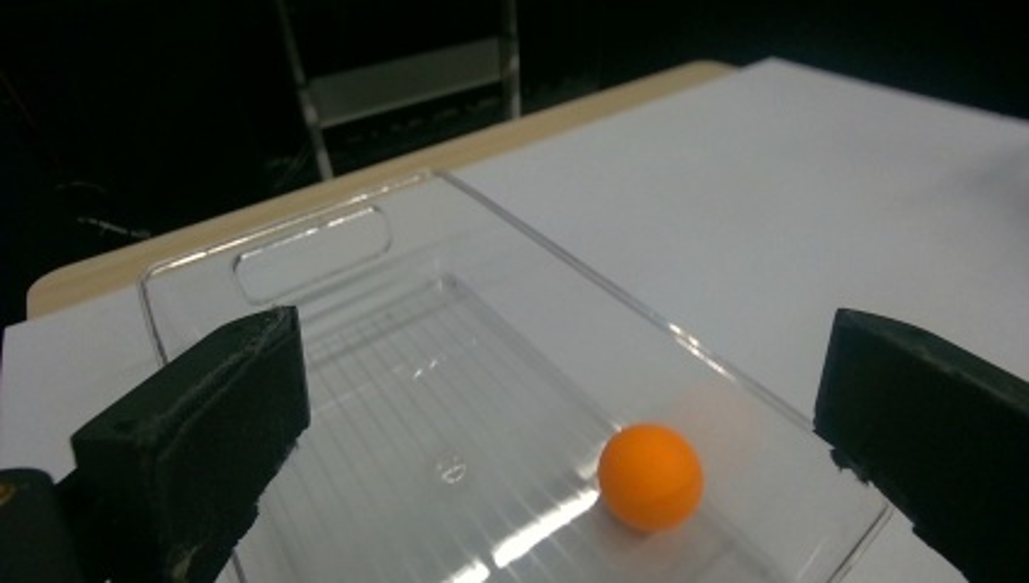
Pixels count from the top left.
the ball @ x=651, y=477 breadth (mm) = 40
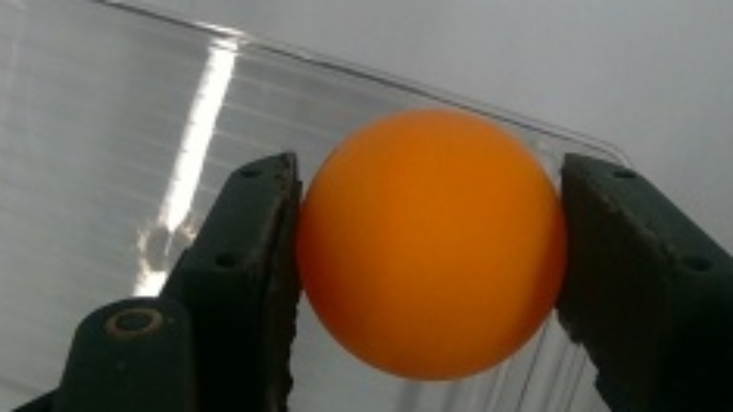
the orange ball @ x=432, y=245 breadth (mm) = 33
